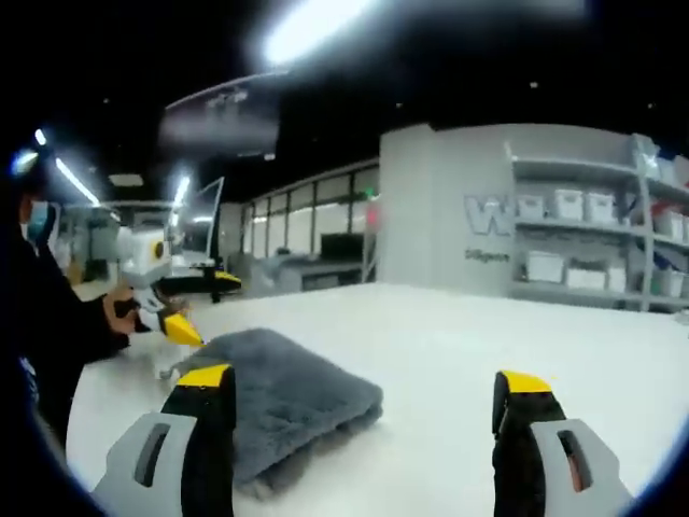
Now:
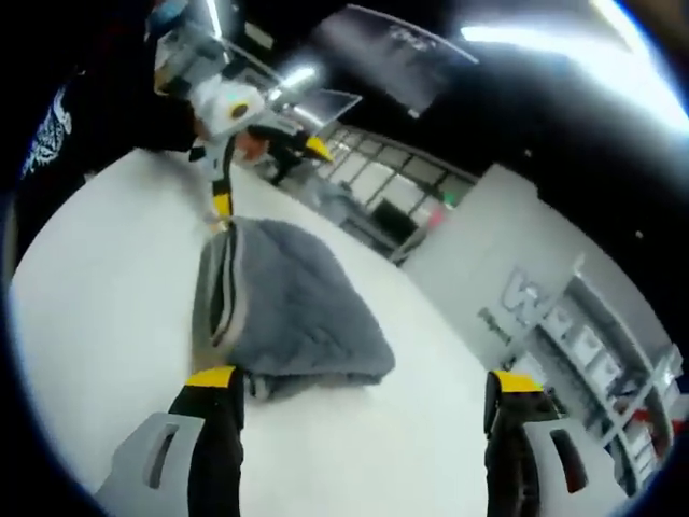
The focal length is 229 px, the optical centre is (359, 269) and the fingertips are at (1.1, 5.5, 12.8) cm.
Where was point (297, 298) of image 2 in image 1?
[254, 397]
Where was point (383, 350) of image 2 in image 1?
[362, 388]
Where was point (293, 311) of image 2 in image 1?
[256, 410]
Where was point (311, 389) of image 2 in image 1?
[313, 462]
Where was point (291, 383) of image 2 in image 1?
[287, 467]
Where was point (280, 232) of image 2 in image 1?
[220, 347]
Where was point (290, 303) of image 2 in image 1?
[250, 405]
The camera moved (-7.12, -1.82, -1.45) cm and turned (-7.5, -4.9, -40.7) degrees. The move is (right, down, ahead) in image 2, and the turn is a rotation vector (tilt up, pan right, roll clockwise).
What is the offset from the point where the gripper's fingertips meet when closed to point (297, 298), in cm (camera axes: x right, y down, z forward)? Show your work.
Match in image 1: (254, 397)
Lens distortion: too large to triangulate
Estimated depth ~ 17.1 cm
Right of the camera ~ -4.8 cm
Down from the camera ~ 2.3 cm
From the fingertips = (right, down, depth) - fingertips = (-4.8, 2.3, 17.1) - (1.1, 5.5, 12.8) = (-5.9, -3.2, 4.3) cm
Between the fingers? no
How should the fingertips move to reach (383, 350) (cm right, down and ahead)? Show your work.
Match in image 1: (362, 388)
Lens distortion: too large to triangulate
Estimated depth ~ 20.0 cm
Right of the camera ~ 2.2 cm
Down from the camera ~ 7.5 cm
From the fingertips = (right, down, depth) - fingertips = (2.2, 7.5, 20.0) - (1.1, 5.5, 12.8) = (1.1, 2.0, 7.2) cm
Between the fingers? no
